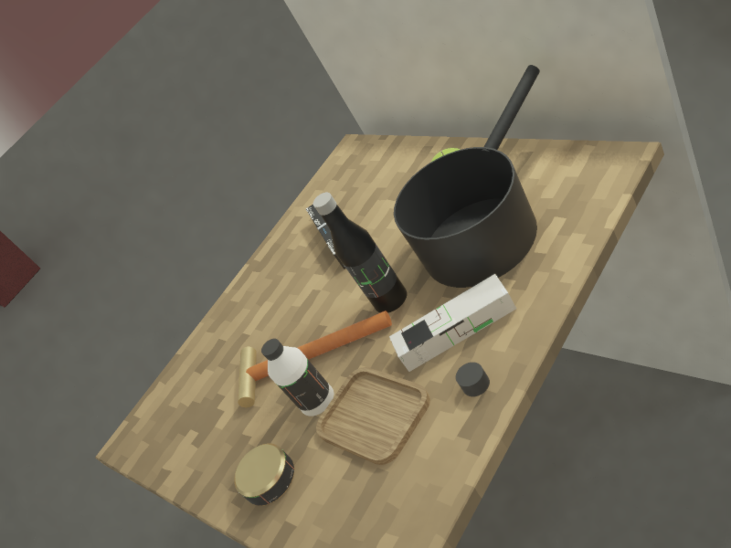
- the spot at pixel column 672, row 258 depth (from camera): 1.551 m.
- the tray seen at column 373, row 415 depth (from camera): 1.160 m.
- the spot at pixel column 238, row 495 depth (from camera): 1.182 m.
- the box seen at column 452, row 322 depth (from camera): 1.159 m.
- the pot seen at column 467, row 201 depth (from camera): 1.369 m.
